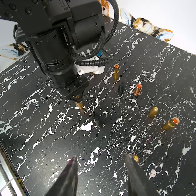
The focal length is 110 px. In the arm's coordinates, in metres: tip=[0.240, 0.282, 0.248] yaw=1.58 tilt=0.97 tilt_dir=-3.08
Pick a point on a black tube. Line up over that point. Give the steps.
Black tube: pixel (97, 119)
Where the gripper would land: (109, 163)
Offset right in the image ≈ -0.029 m
Offset up in the image ≈ 0.095 m
Image right, in the arm's axes = (cos(yaw), sin(yaw)) = (cos(1.58), sin(1.58)) = (-0.009, 1.000)
Image up, in the arm's axes = (-sin(yaw), cos(yaw)) = (-1.000, -0.009)
Move = offset right * image right + offset up * image up = -0.029 * (-0.009, 1.000) + 0.095 * (-1.000, -0.009) = (-0.095, -0.030) m
New position = tip + move = (0.240, 0.282) + (-0.095, -0.030) = (0.145, 0.252) m
Distance to move = sqrt((-0.095)^2 + (-0.030)^2) = 0.100 m
Already lined up (within 0.02 m)? 0.100 >= 0.02, so no
